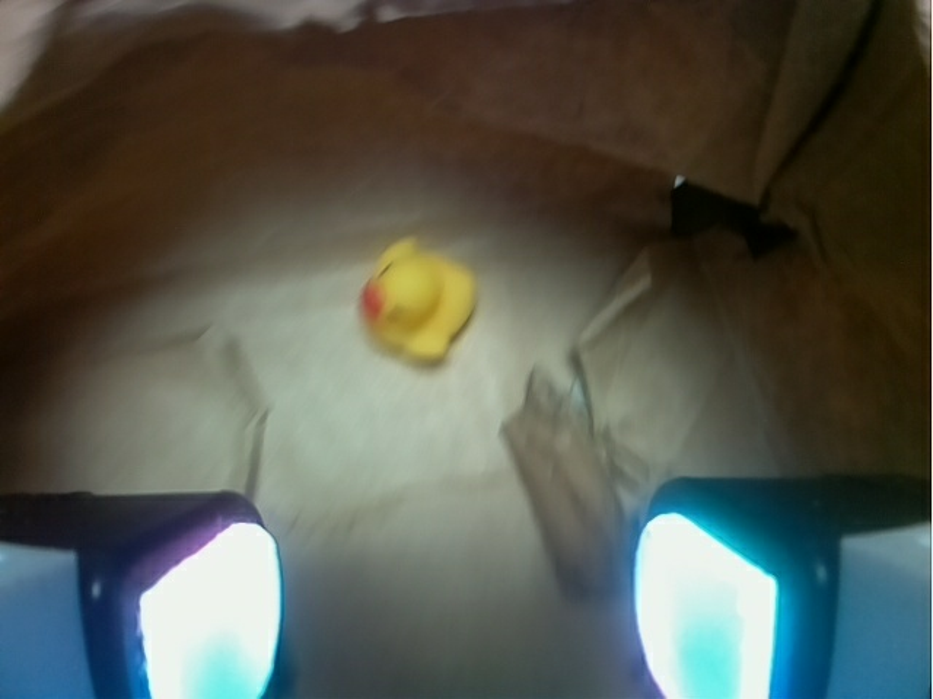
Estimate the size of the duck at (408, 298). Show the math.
Physical span ≈ 3.1 cm
Edge pixels: (372, 277), (463, 329)
Span in pixels = √((463 - 372)² + (329 - 277)²) = 105 px
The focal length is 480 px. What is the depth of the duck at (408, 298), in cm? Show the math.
Distance = focal length · physical span / span in pixels = 480 · 3.1 / 105 = 14.2 cm
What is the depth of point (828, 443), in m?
0.134
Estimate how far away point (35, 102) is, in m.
0.079
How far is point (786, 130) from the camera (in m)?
0.082
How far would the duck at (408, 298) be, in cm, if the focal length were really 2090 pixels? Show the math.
Distance = focal length · physical span / span in pixels = 2090 · 3.1 / 105 = 61.7 cm
